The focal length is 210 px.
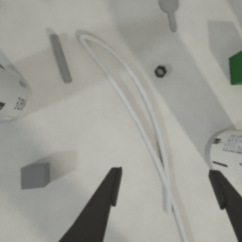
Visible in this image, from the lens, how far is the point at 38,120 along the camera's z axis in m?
0.241

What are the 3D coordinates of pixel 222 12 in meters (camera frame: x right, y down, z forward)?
(0.133, -0.144, 0.261)

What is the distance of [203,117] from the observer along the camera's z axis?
253 mm

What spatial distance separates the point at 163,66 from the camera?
9.66 inches

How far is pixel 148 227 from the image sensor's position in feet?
0.797

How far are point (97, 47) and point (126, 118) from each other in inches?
3.52

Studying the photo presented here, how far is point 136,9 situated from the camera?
253mm

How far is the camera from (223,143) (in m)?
0.215

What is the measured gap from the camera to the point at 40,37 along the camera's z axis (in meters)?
0.245

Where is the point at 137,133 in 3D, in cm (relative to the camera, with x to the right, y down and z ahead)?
(1.9, 1.4, 24.7)

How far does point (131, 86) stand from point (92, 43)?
0.066 meters

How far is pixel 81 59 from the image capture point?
247mm

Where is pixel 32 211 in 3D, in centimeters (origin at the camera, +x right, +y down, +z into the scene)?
(-9.2, 9.6, 23.6)

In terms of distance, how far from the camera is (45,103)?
0.242 m

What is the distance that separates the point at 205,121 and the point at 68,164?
0.557 ft
